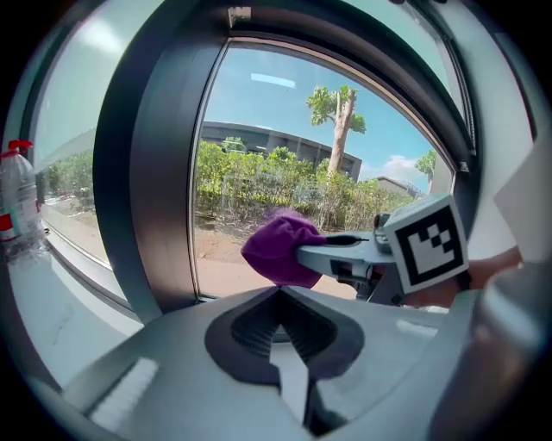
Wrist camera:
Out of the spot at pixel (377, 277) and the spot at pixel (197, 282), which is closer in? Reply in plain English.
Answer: Of the spot at pixel (377, 277) and the spot at pixel (197, 282), the camera is closer to the spot at pixel (377, 277).
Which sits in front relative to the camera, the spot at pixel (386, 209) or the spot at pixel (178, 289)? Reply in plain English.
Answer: Between the spot at pixel (386, 209) and the spot at pixel (178, 289), the one more in the foreground is the spot at pixel (178, 289).
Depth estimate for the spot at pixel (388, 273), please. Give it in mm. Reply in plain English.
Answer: As far as I can tell, the spot at pixel (388, 273) is 94 mm from the camera.
